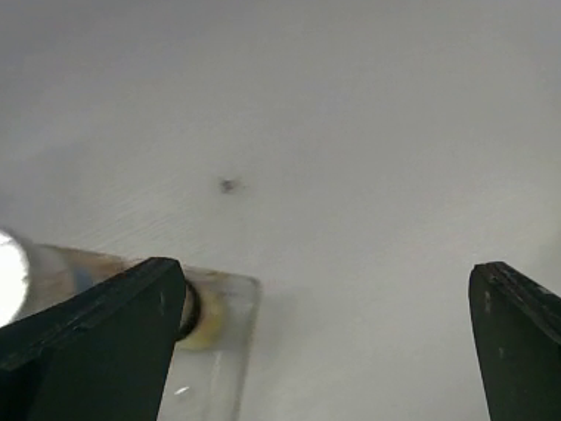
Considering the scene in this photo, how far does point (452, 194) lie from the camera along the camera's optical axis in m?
0.431

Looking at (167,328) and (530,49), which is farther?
(530,49)

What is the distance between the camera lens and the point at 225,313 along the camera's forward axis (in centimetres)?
41.2

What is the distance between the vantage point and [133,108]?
0.448 meters

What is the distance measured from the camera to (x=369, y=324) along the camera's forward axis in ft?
1.344

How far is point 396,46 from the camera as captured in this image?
46.1 centimetres

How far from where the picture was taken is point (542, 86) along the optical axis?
0.452 meters

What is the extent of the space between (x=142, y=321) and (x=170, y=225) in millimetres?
305

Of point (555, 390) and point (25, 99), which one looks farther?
point (25, 99)

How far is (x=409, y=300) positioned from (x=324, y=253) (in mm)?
71

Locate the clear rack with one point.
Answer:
[210, 418]

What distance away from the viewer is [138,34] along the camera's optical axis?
18.20 inches

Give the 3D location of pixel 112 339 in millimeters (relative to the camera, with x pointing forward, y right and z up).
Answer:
(111, -31, -24)

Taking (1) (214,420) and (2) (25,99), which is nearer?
(1) (214,420)

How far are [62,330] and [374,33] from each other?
41.5 cm

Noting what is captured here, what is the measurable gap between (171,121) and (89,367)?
35.9 cm

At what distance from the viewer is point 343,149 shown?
0.440 meters

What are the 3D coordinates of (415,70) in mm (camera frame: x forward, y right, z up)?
(456, 109, 113)
